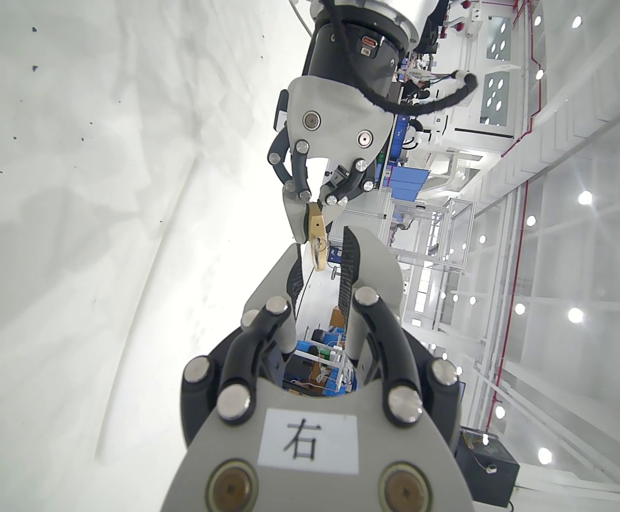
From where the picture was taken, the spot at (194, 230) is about 24.2cm away.
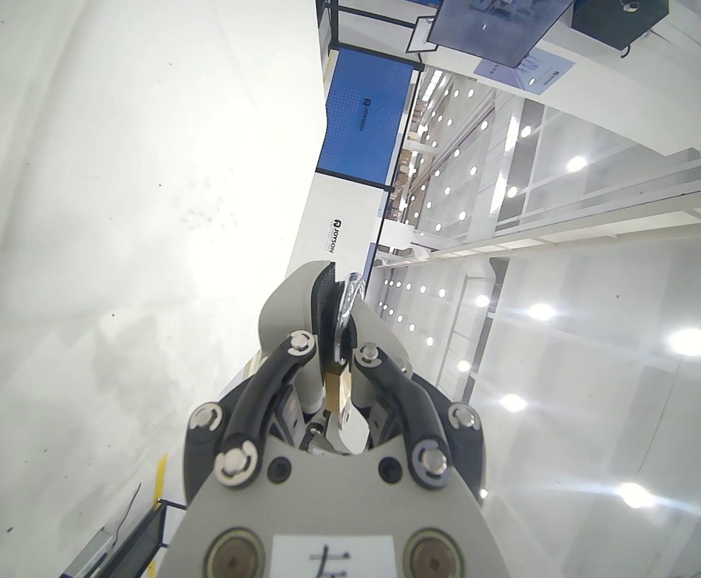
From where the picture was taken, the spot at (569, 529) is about 534.7cm away.
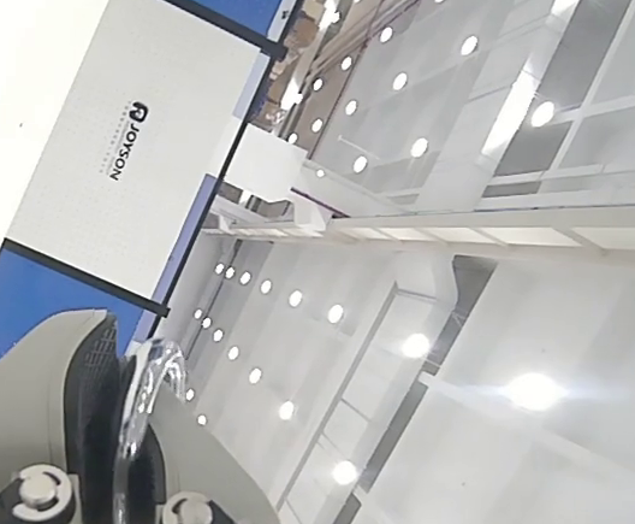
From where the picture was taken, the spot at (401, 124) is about 1027.9cm away.
